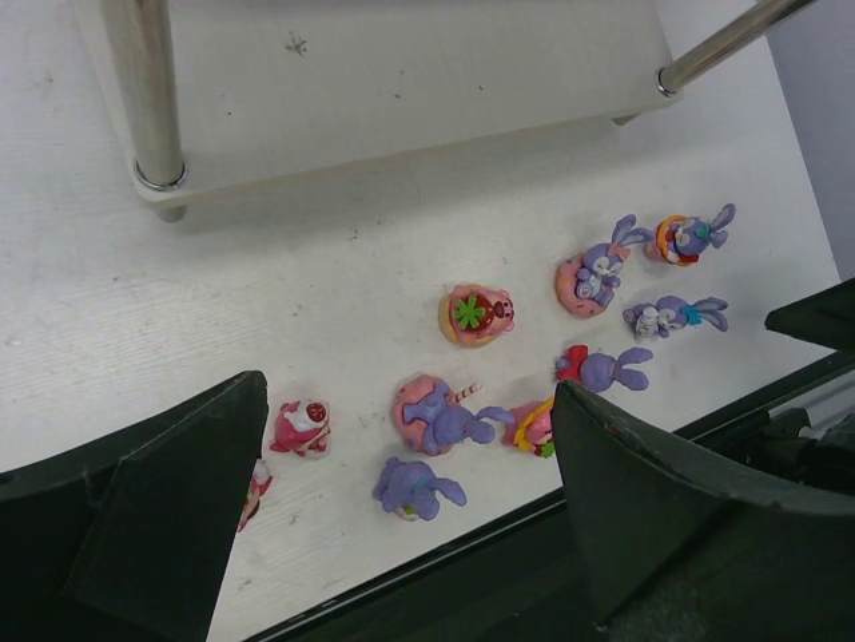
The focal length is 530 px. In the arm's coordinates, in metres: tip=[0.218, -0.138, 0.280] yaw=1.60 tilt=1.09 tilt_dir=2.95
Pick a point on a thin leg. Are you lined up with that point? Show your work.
Thin leg: at (138, 23)
Where the gripper would land if it went straight down: (284, 401)
Error right in the image ≈ -0.084 m
Error up in the image ≈ 0.125 m
Image right, in the arm's axes = (cos(yaw), sin(yaw)) = (cos(1.60), sin(1.60)) = (-0.029, 1.000)
Image up, in the arm's axes = (-sin(yaw), cos(yaw)) = (-1.000, -0.029)
Move = error right · image right + error up · image up = -0.084 · (-0.029, 1.000) + 0.125 · (-1.000, -0.029) = (-0.123, -0.088) m
New position = tip + move = (0.218, -0.138) + (-0.123, -0.088) = (0.095, -0.226) m
Distance to move = √((-0.123)² + (-0.088)²) = 0.151 m
Lined up (within 0.02 m)? 0.151 ≥ 0.02, so no
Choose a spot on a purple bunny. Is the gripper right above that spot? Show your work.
Purple bunny: at (604, 260)
Where the gripper would land if it went straight down: (284, 401)
Error right in the image ≈ 0.269 m
Error up in the image ≈ 0.129 m
Image right, in the arm's axes = (cos(yaw), sin(yaw)) = (cos(1.60), sin(1.60)) = (-0.029, 1.000)
Image up, in the arm's axes = (-sin(yaw), cos(yaw)) = (-1.000, -0.029)
Move = error right · image right + error up · image up = 0.269 · (-0.029, 1.000) + 0.129 · (-1.000, -0.029) = (-0.137, 0.265) m
New position = tip + move = (0.218, -0.138) + (-0.137, 0.265) = (0.081, 0.127) m
Distance to move = √((-0.137)² + 0.265²) = 0.298 m
Lined up (within 0.02 m)? 0.298 ≥ 0.02, so no
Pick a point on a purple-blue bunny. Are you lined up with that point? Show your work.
Purple-blue bunny: at (672, 313)
Where the gripper would land if it went straight down: (284, 401)
Error right in the image ≈ 0.366 m
Error up in the image ≈ 0.091 m
Image right, in the arm's axes = (cos(yaw), sin(yaw)) = (cos(1.60), sin(1.60)) = (-0.029, 1.000)
Image up, in the arm's axes = (-sin(yaw), cos(yaw)) = (-1.000, -0.029)
Move = error right · image right + error up · image up = 0.366 · (-0.029, 1.000) + 0.091 · (-1.000, -0.029) = (-0.102, 0.363) m
New position = tip + move = (0.218, -0.138) + (-0.102, 0.363) = (0.116, 0.225) m
Distance to move = √((-0.102)² + 0.363²) = 0.377 m
Lined up (within 0.02 m)? 0.377 ≥ 0.02, so no
